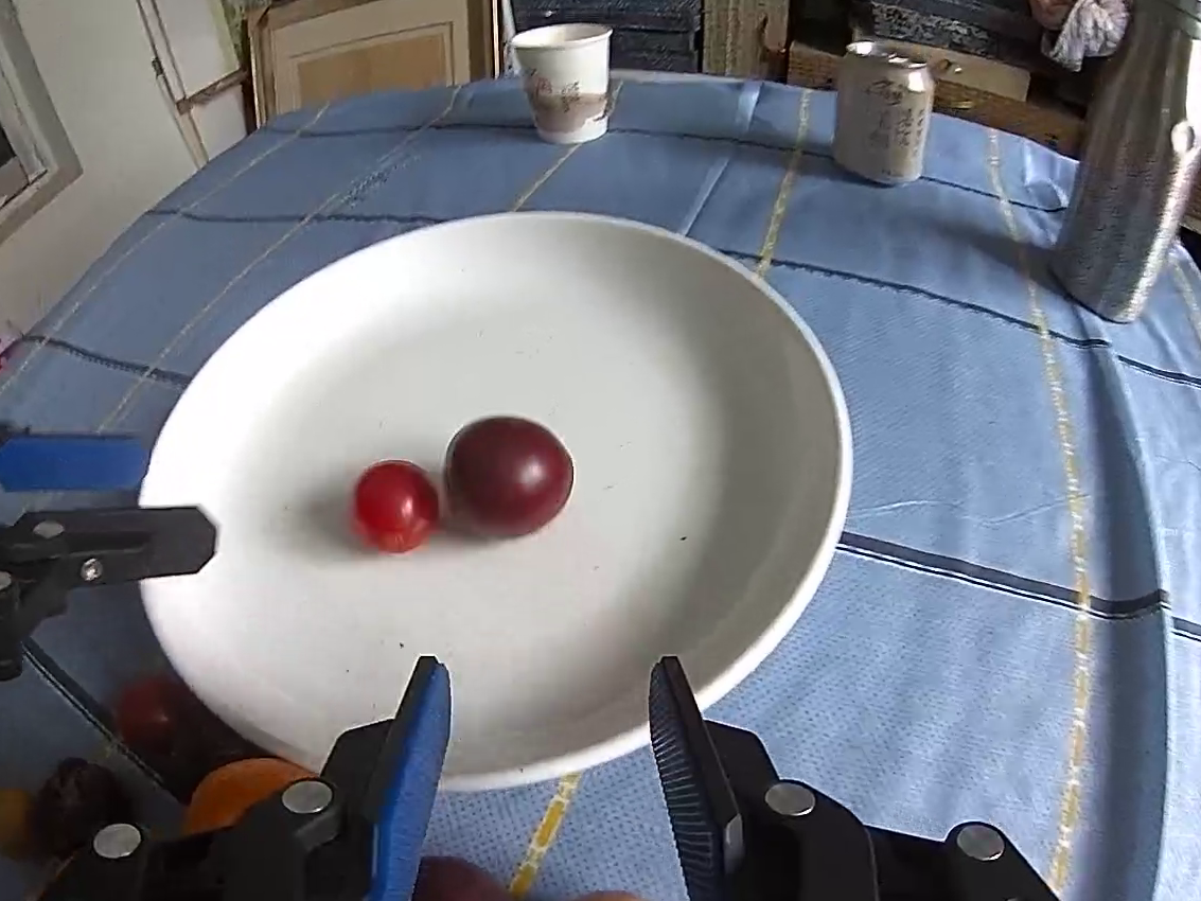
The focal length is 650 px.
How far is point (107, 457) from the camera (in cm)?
17.9
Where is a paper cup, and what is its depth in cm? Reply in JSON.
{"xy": [565, 78], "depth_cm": 38.6}
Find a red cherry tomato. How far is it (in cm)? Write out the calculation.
Position in the image: (395, 507)
Edge pixels: (396, 461), (396, 553)
Span in pixels = 553 − 461 = 92 px
Real span ≈ 3.0 cm
Distance = focal length × real span ÷ span in pixels = 650 × 3.0 ÷ 92 = 21.2 cm
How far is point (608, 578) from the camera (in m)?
0.204
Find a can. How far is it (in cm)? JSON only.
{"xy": [883, 110], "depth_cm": 31.2}
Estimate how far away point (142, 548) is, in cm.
13.6
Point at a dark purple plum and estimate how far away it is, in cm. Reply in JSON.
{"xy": [510, 475], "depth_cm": 19.5}
